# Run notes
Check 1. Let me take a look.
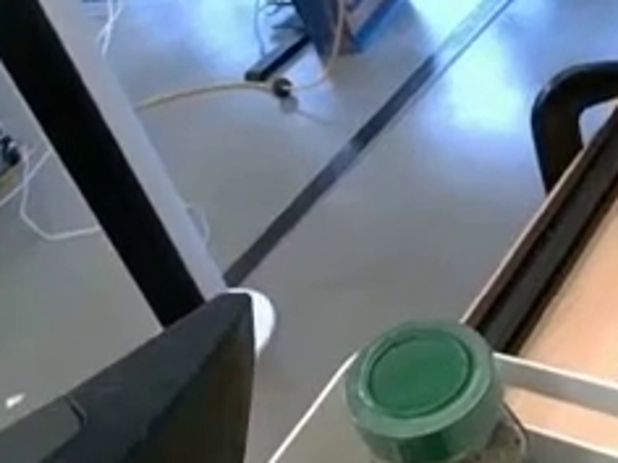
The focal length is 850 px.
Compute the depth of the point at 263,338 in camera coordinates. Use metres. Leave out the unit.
1.84
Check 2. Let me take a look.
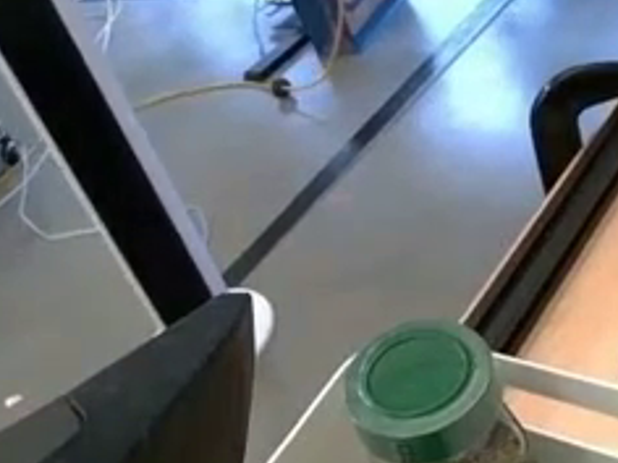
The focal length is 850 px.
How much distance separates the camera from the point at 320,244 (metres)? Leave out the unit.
2.05
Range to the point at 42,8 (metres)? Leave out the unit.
1.43
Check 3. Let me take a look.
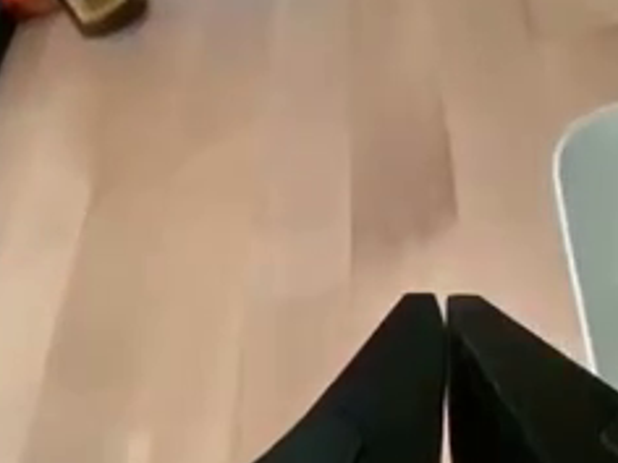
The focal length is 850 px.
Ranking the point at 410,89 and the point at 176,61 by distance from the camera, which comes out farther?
point at 176,61
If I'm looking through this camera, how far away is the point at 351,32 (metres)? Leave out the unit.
0.46
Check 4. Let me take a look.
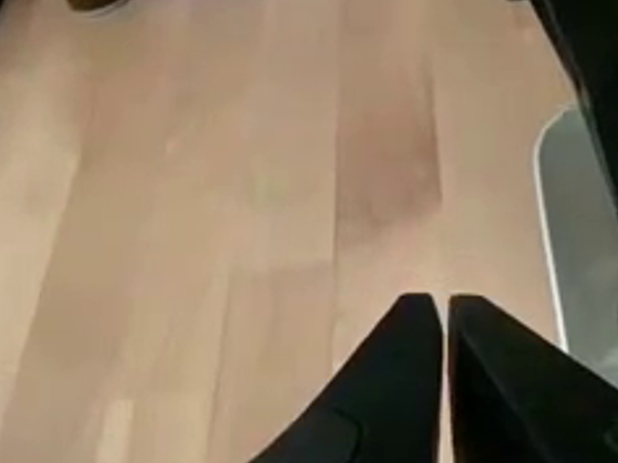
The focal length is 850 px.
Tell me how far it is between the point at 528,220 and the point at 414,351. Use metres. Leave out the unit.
0.27
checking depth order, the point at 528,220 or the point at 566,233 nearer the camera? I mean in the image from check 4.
point at 566,233
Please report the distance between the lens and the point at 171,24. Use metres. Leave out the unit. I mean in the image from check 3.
0.52
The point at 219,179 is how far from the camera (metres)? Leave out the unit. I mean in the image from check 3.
0.42
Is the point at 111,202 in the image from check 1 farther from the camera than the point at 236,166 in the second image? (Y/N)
N
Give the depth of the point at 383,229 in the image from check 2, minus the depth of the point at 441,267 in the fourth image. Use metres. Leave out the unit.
1.66
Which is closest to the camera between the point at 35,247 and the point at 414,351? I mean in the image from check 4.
point at 414,351
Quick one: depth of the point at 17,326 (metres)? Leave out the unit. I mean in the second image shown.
2.21
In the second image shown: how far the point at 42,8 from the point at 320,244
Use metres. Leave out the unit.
0.88
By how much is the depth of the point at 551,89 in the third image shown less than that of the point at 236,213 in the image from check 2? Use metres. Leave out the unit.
1.92
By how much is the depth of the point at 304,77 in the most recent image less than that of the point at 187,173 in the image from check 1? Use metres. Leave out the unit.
2.16
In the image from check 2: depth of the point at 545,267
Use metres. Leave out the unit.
0.40
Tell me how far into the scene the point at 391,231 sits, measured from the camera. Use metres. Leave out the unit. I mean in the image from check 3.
0.37
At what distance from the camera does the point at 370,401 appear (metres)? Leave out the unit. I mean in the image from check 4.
0.07
